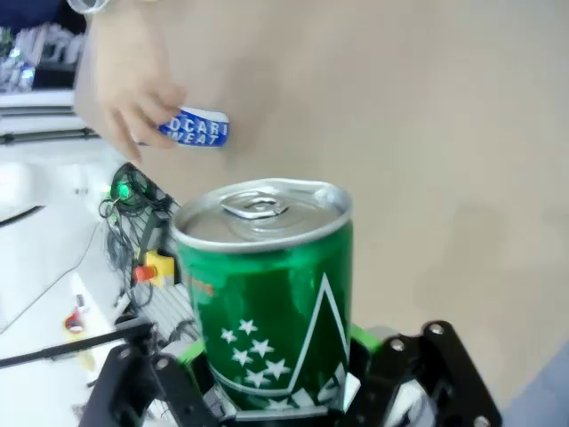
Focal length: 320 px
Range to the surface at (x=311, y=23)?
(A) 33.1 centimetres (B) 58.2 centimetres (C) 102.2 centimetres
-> (A) 33.1 centimetres
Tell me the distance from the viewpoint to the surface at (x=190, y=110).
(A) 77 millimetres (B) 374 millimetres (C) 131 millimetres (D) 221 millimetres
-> (B) 374 millimetres
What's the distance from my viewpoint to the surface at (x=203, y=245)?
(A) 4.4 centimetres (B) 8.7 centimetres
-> (B) 8.7 centimetres
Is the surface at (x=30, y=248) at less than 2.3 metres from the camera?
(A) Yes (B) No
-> (A) Yes
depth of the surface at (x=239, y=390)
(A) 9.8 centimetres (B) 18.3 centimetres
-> (A) 9.8 centimetres
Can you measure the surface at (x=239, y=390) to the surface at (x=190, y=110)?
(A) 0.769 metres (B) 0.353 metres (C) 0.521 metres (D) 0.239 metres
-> (B) 0.353 metres
